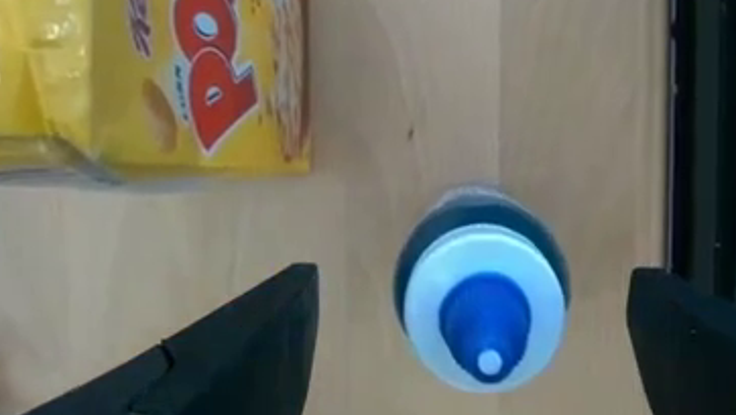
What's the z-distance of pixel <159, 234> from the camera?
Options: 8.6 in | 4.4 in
8.6 in

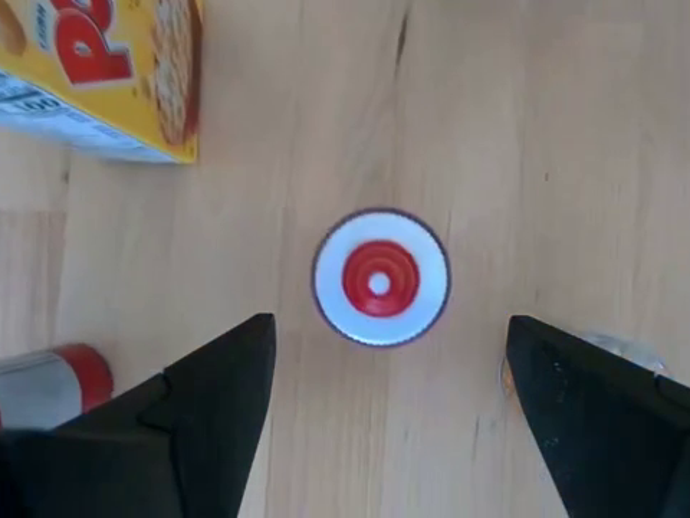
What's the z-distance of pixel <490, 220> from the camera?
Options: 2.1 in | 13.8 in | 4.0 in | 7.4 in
7.4 in

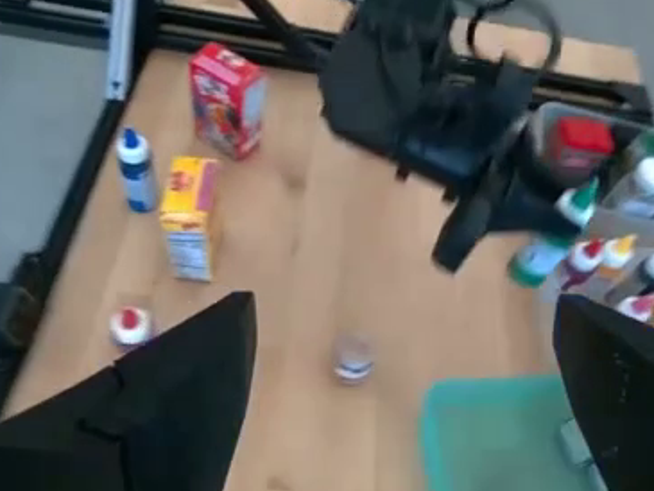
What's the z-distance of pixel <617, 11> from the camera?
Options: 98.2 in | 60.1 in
98.2 in

